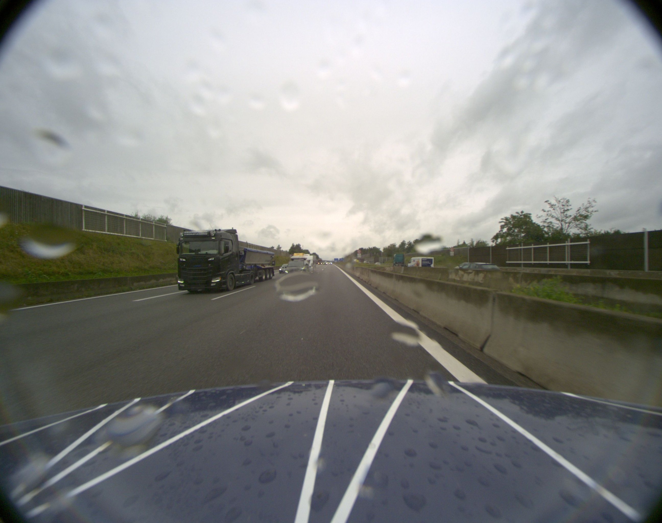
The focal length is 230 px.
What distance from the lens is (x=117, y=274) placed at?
18208 mm

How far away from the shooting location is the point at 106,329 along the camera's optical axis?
6.51m

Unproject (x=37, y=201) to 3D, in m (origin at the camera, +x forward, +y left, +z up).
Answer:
(17.91, 22.73, 4.80)

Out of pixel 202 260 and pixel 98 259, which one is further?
pixel 98 259

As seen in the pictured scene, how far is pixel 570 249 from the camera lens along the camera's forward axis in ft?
80.8

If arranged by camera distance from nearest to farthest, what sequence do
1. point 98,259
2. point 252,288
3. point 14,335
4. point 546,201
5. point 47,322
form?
point 14,335 → point 47,322 → point 252,288 → point 98,259 → point 546,201

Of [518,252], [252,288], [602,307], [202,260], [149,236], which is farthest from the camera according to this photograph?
[518,252]

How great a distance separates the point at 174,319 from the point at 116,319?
2.32 meters

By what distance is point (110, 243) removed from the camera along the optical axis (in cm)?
2138

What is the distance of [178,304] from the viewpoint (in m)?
10.4

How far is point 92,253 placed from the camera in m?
17.8

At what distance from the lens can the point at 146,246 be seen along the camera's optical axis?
25.5 metres

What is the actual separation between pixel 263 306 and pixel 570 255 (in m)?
32.3

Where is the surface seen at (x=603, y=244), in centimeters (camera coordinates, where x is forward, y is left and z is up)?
(2167, -2528, 183)

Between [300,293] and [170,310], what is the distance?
585cm

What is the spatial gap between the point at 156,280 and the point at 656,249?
129 ft

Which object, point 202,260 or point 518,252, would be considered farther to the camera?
point 518,252

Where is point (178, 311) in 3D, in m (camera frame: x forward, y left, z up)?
(8.76, 5.79, -1.77)

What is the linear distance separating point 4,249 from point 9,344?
14.1 metres

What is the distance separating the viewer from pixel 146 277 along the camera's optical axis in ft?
57.6

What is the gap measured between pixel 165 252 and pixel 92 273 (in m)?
11.0

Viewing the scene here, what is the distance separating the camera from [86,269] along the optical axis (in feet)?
53.1

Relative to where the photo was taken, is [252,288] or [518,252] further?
[518,252]
